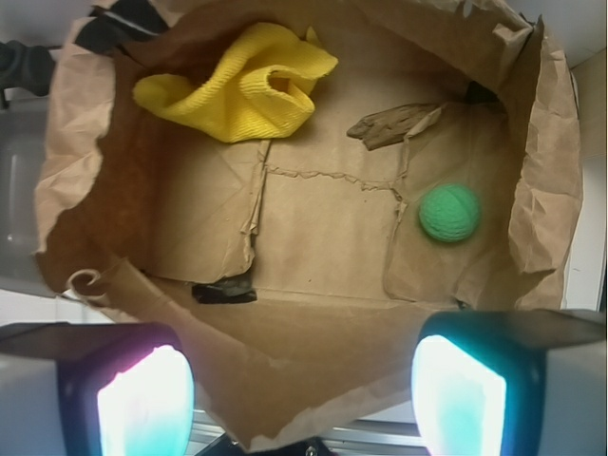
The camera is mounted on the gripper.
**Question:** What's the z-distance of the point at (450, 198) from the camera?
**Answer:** Approx. 20.7 centimeters

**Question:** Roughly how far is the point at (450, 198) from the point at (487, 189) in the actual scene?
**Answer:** Approx. 3.7 centimeters

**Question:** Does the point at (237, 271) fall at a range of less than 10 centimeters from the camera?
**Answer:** No

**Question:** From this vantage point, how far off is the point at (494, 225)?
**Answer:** Approx. 21.5 centimeters

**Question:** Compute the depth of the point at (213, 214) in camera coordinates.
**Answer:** Approx. 24.5 centimeters

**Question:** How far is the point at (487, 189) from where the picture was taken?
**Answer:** Approx. 21.8 centimeters

